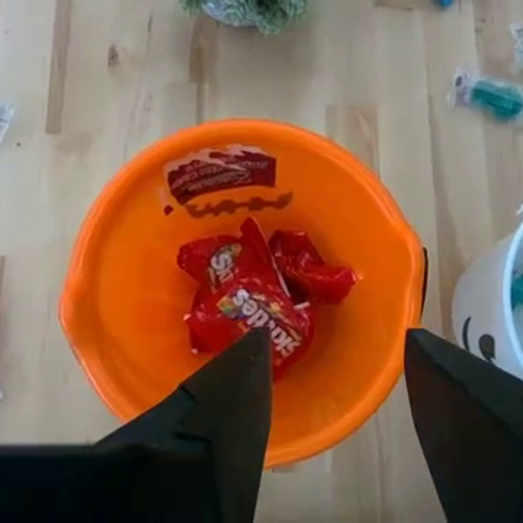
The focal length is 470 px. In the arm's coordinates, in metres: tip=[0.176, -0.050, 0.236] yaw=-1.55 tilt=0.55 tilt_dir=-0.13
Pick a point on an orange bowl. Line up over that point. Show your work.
Orange bowl: pixel (92, 292)
Where the gripper would land: (281, 356)
Offset right in the picture ≈ -0.097 m
Offset up in the picture ≈ 0.029 m
Picture right, in the arm's axes = (cos(yaw), sin(yaw)) = (cos(-1.55), sin(-1.55)) = (0.021, -1.000)
Picture up, in the arm's axes = (-sin(yaw), cos(yaw)) = (1.000, 0.021)
Move = offset right × picture right + offset up × picture up = -0.097 × (0.021, -1.000) + 0.029 × (1.000, 0.021) = (0.027, 0.098) m
Goal = tip + move = (0.176, -0.050) + (0.027, 0.098) = (0.203, 0.048) m
Length of the move = √(0.027² + 0.098²) = 0.102 m
Already lined up (within 0.02 m)? 0.102 ≥ 0.02, so no
